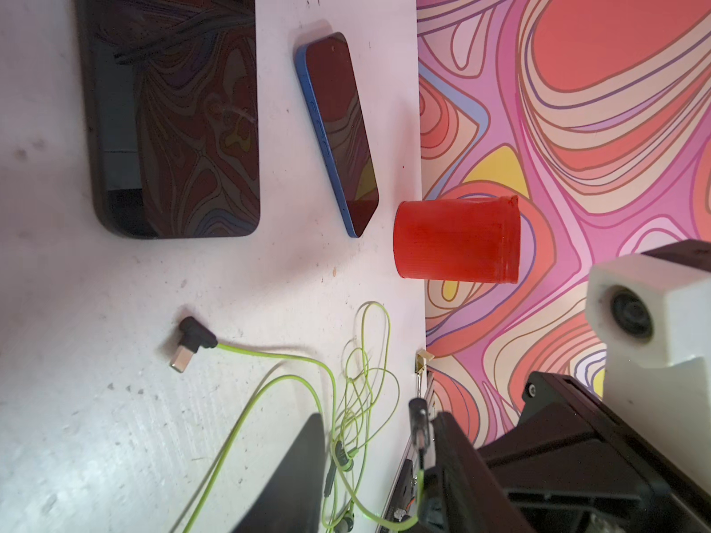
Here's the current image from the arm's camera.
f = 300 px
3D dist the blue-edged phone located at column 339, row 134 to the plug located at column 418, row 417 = 208 mm.
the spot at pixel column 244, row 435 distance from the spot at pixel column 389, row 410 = 262 mm.
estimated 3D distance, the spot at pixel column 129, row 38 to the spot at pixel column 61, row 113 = 35 mm.
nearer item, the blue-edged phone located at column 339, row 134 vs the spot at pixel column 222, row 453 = The spot at pixel column 222, row 453.
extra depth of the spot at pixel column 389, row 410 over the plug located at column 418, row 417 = 290 mm.
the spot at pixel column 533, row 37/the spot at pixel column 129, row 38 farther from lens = The spot at pixel column 533, row 37.
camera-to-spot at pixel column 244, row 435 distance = 176 mm.
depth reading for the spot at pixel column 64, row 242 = 105 mm.
